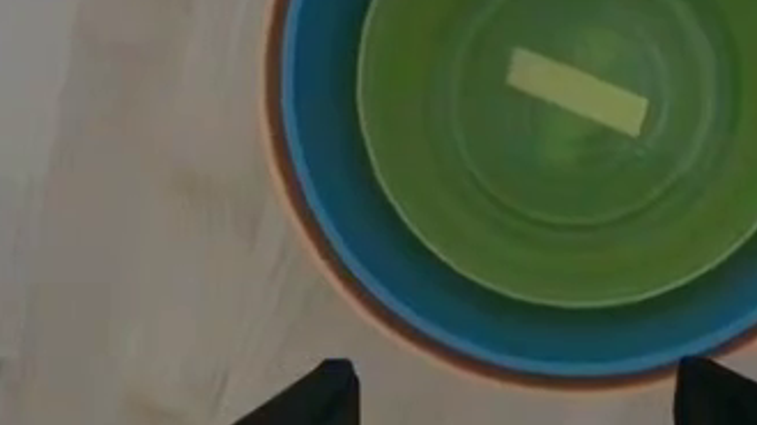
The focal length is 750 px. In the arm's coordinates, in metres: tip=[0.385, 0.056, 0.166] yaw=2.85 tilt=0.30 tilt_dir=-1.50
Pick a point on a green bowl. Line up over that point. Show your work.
Green bowl: pixel (592, 72)
Spot straight below the gripper: (534, 311)
Error right in the image ≈ 0.019 m
Error up in the image ≈ 0.073 m
Image right, in the arm's axes = (cos(yaw), sin(yaw)) = (cos(2.85), sin(2.85)) = (-0.958, 0.287)
Image up, in the arm's axes = (-sin(yaw), cos(yaw)) = (-0.287, -0.958)
Move = error right × image right + error up × image up = 0.019 × (-0.958, 0.287) + 0.073 × (-0.287, -0.958) = (-0.039, -0.064) m
Target = tip + move = (0.385, 0.056) + (-0.039, -0.064) = (0.346, -0.008) m
Length of the move = √((-0.039)² + (-0.064)²) = 0.075 m
Already lined up (within 0.02 m)? 0.075 ≥ 0.02, so no
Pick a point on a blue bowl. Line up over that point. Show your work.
Blue bowl: pixel (330, 116)
Spot straight below the gripper: (534, 311)
Error right in the image ≈ -0.053 m
Error up in the image ≈ 0.052 m
Image right, in the arm's axes = (cos(yaw), sin(yaw)) = (cos(2.85), sin(2.85)) = (-0.958, 0.287)
Image up, in the arm's axes = (-sin(yaw), cos(yaw)) = (-0.287, -0.958)
Move = error right × image right + error up × image up = -0.053 × (-0.958, 0.287) + 0.052 × (-0.287, -0.958) = (0.036, -0.065) m
Target = tip + move = (0.385, 0.056) + (0.036, -0.065) = (0.421, -0.009) m
Length of the move = √(0.036² + (-0.065)²) = 0.074 m
Already lined up (within 0.02 m)? 0.074 ≥ 0.02, so no
